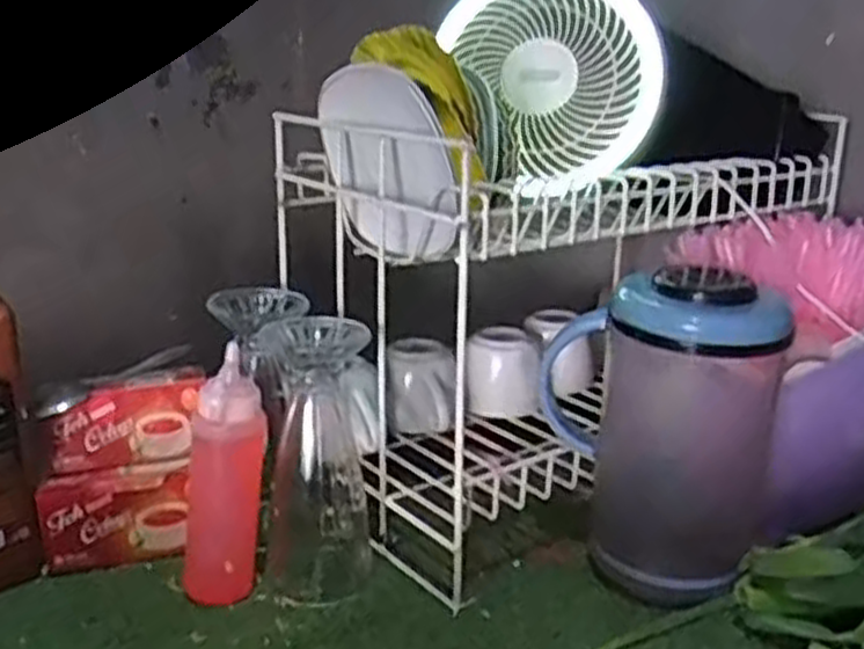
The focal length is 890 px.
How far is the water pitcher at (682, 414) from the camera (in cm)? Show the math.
Opposite edges: (667, 266), (667, 604)
Actual size ≈ 24.9 cm
Apparent size = 604 − 266 = 338 px
Distance from the camera = focal length × actual size / apparent size = 890 × 24.9 / 338 = 65.6 cm
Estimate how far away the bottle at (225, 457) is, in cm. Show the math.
Opposite edges: (235, 341), (220, 605)
Actual size ≈ 18.2 cm
Apparent size = √((235 − 220)² + (605 − 341)²) = 264 px
Distance from the camera = focal length × actual size / apparent size = 890 × 18.2 / 264 = 61.4 cm
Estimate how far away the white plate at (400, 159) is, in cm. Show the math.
Opposite edges: (363, 63), (416, 258)
Actual size ≈ 14.2 cm
Apparent size = √((416 − 363)² + (258 − 63)²) = 202 px
Distance from the camera = focal length × actual size / apparent size = 890 × 14.2 / 202 = 62.6 cm
